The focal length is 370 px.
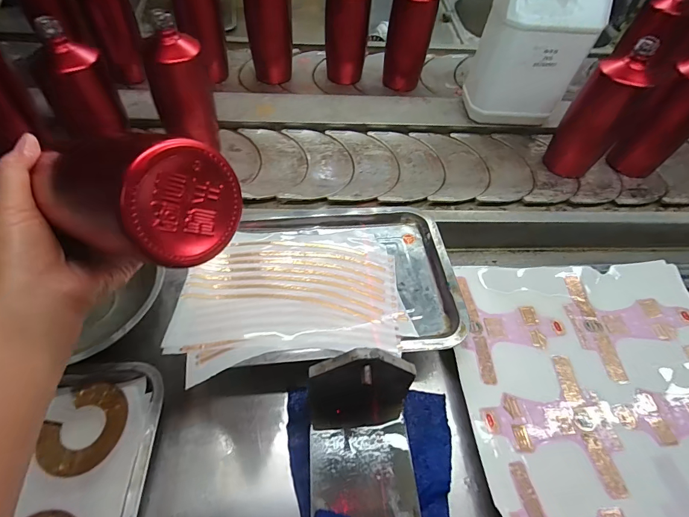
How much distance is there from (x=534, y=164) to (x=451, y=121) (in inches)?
6.41

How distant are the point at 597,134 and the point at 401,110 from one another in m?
0.32

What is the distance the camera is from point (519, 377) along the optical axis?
43.0 cm

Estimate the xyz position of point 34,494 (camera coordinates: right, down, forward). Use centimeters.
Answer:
(-28.2, 21.4, 34.2)

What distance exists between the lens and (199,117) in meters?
0.54

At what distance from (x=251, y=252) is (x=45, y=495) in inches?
11.67

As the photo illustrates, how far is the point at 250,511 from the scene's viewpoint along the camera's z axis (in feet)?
1.18

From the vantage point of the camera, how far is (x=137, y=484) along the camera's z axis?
341 millimetres

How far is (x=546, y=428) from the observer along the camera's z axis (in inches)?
16.16

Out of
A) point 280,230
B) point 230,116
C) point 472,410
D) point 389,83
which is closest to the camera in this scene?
point 472,410

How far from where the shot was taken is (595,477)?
388 millimetres

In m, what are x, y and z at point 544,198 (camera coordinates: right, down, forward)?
(0.313, -0.095, 0.591)

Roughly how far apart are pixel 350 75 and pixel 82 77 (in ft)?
1.55

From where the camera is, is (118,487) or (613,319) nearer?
(118,487)

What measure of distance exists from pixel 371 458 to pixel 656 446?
300mm

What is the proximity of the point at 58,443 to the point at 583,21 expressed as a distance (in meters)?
0.84

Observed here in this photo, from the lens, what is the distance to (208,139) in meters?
0.57

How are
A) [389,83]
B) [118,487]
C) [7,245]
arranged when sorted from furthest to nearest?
[389,83]
[118,487]
[7,245]

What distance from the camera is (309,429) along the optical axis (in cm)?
38.5

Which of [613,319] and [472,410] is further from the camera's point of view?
[613,319]

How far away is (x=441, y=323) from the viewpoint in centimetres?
42.0

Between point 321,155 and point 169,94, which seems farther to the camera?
point 321,155

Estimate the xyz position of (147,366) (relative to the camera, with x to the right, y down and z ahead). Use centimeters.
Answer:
(-21.3, 11.5, 40.2)
